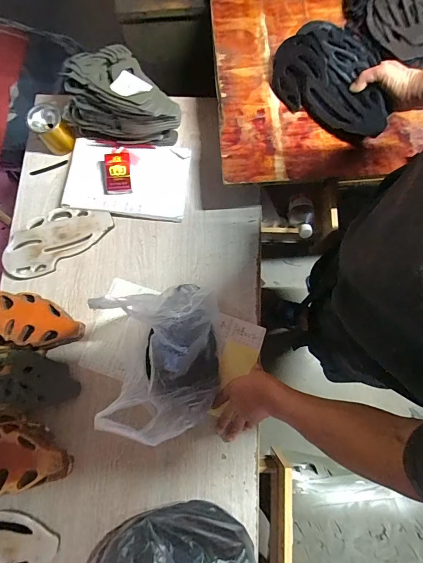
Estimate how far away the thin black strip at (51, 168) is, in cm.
81.7
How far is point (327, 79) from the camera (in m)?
0.611
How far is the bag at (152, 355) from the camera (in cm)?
57.3
